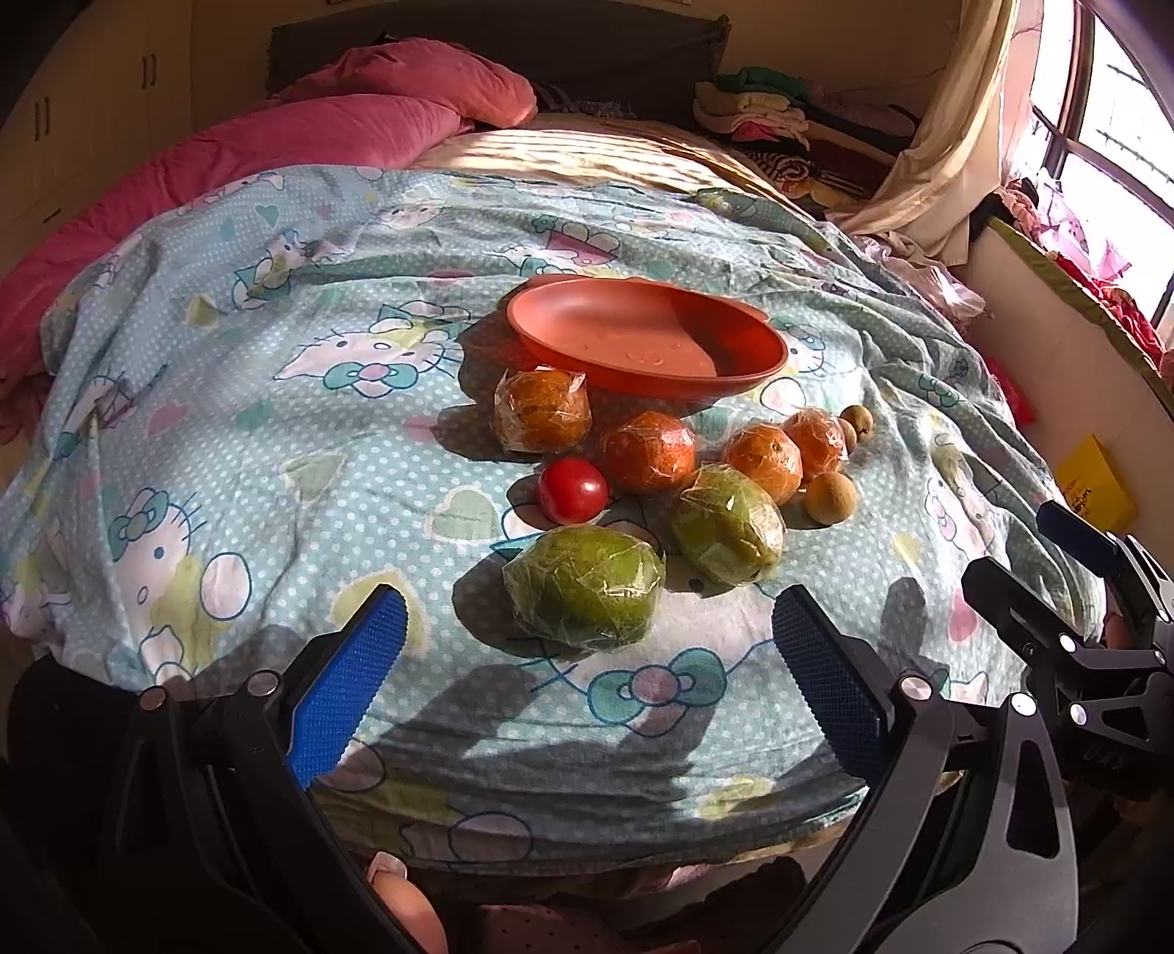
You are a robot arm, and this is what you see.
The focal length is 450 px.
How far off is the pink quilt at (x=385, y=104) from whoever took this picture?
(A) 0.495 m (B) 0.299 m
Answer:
(A) 0.495 m
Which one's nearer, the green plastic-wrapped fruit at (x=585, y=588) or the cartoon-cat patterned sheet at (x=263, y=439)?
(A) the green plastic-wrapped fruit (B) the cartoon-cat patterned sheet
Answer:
(A) the green plastic-wrapped fruit
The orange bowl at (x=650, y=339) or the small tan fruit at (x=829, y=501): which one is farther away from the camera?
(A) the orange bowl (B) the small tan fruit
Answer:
(A) the orange bowl
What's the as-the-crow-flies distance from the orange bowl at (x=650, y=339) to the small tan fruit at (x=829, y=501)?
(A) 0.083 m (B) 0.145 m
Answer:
(B) 0.145 m
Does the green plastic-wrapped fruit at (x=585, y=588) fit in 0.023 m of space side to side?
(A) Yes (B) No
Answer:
(B) No
